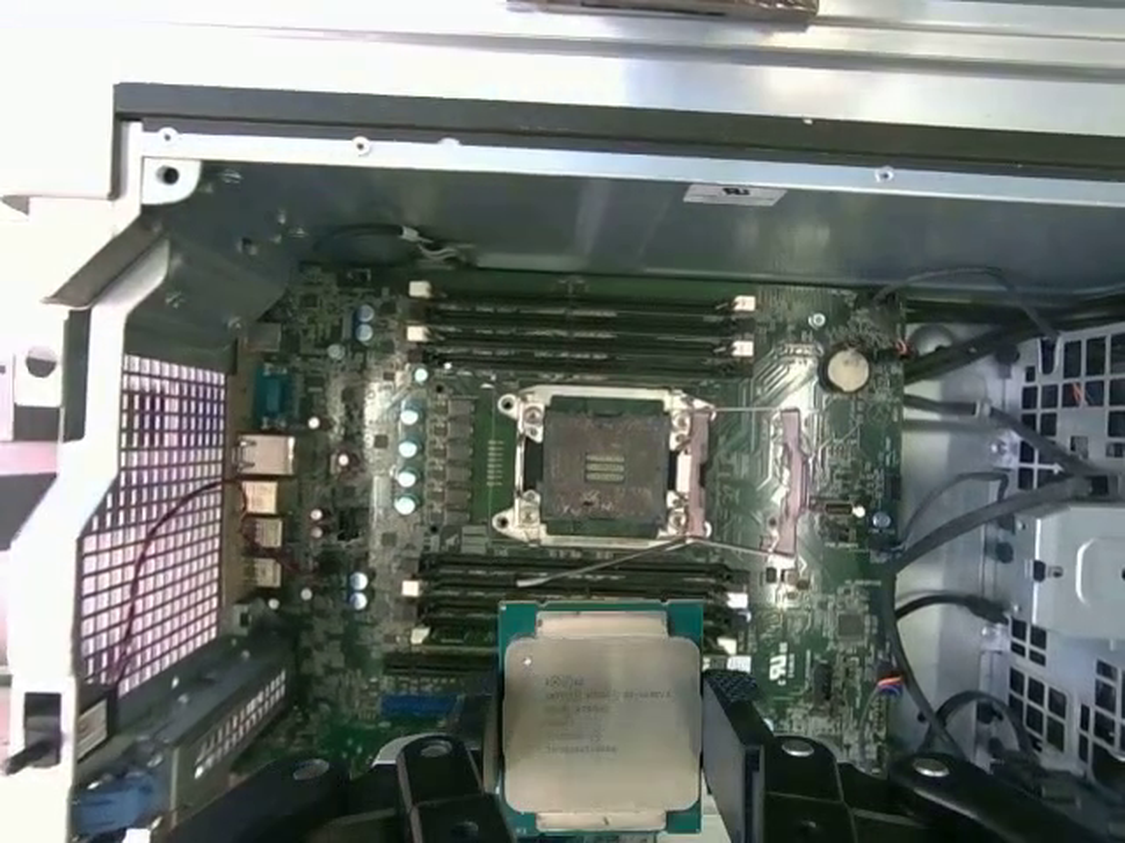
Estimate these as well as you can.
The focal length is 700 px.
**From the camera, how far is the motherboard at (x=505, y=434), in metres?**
0.33 metres

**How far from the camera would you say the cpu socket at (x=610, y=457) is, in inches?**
13 inches

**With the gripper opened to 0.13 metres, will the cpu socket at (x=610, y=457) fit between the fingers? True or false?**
True

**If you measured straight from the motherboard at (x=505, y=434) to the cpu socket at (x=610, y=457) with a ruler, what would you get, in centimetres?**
5 centimetres

